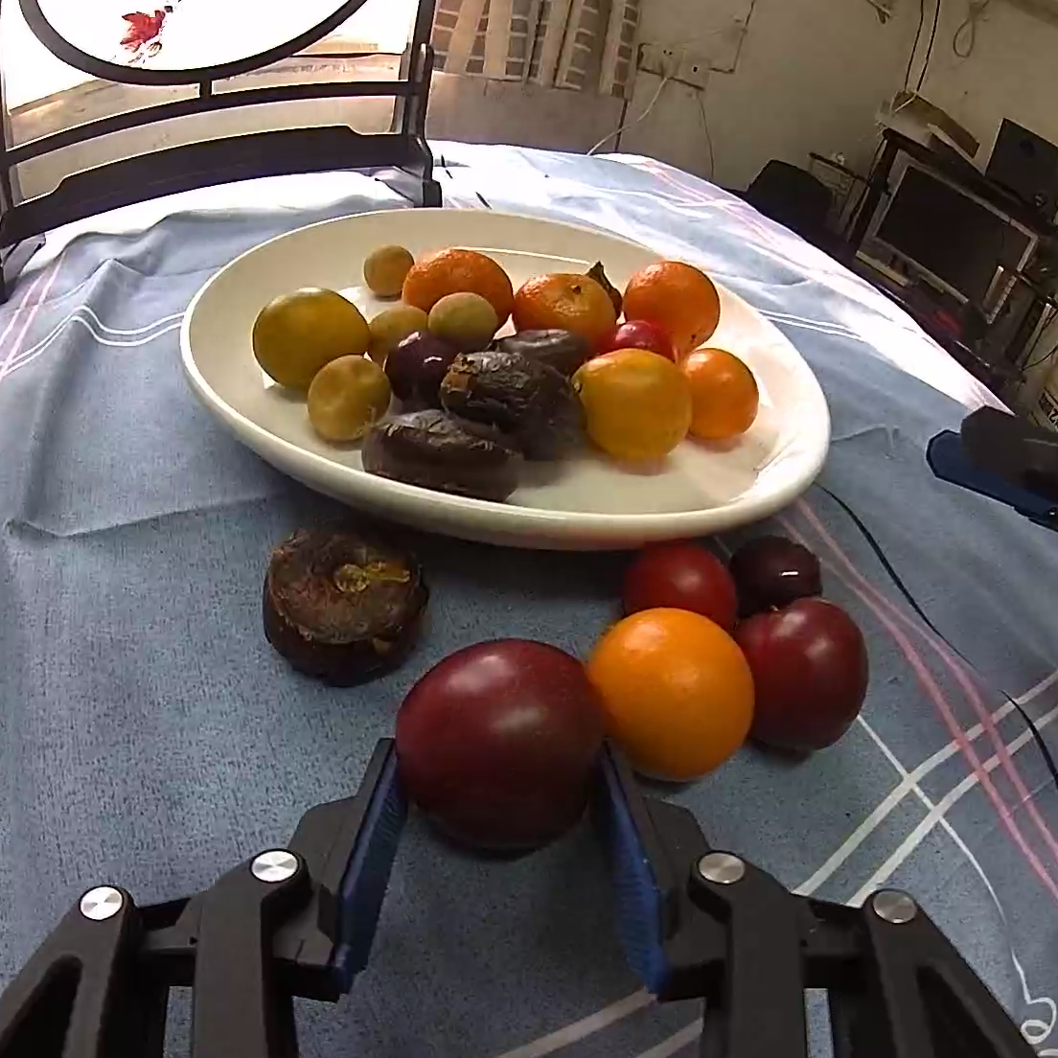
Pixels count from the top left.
To push the dark wrinkled fruit at (343, 605) away from the small dark fruit at (774, 571), should I put my hand on the right or left side of the dark wrinkled fruit at (343, 605), as seen from the camera?
(A) left (B) right
B
Listing them left to right as the camera sees them, which should I name first, the dark wrinkled fruit at (343, 605) or the small dark fruit at (774, 571)?
(A) the dark wrinkled fruit (B) the small dark fruit
A
